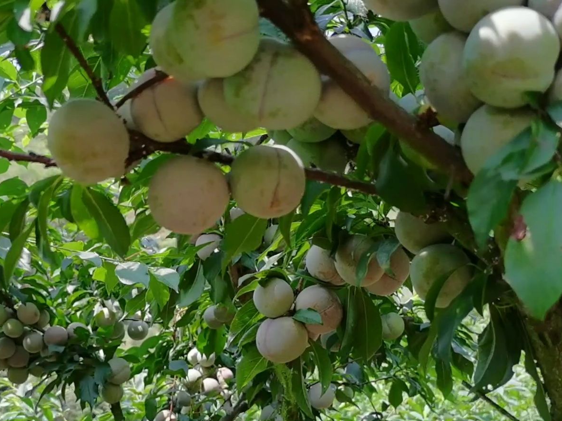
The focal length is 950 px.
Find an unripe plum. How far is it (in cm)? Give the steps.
Location: (510, 57)
Edge pixels: (478, 98), (541, 15)
Apparent size = √((541 - 478)² + (98 - 15)²) = 104 px
Real size ≈ 5.4 cm
Distance = focal length · real size / apparent size = 950 · 5.4 / 104 = 49.3 cm
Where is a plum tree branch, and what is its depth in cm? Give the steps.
Location: (83, 63)
Edge pixels: (56, 22), (112, 108)
Apparent size = √((112 - 56)² + (108 - 22)²) = 103 px
Real size ≈ 5.9 cm
Distance = focal length · real size / apparent size = 950 · 5.9 / 103 = 54.4 cm
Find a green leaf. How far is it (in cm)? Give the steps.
Location: (546, 247)
Edge pixels: (531, 312), (561, 184)
Apparent size = √((561 - 531)² + (312 - 184)²) = 131 px
Real size ≈ 6.1 cm
Distance = focal length · real size / apparent size = 950 · 6.1 / 131 = 44.2 cm
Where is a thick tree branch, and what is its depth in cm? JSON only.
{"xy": [558, 367], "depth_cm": 67.8}
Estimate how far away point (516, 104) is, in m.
0.497
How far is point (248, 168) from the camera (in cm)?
57.9
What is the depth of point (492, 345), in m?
0.679
